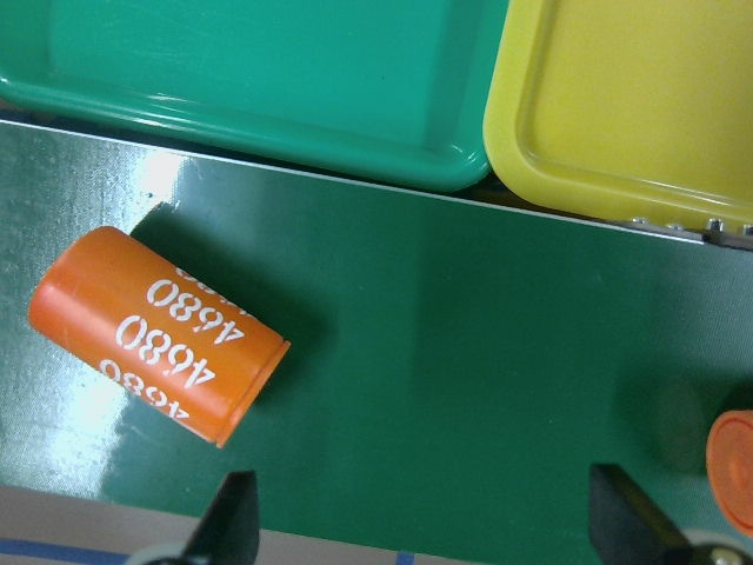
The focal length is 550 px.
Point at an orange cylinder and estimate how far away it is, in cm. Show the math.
Position in the image: (130, 312)
Edges: (53, 263), (255, 396)
Size in the image = √((255 − 53)² + (396 − 263)²) = 242 px
True size ≈ 8.2 cm
Depth = focal length × true size ÷ size in the image = 550 × 8.2 ÷ 242 = 18.6 cm
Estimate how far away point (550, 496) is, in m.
0.23
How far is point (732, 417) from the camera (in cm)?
20.4
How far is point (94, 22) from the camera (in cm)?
27.0
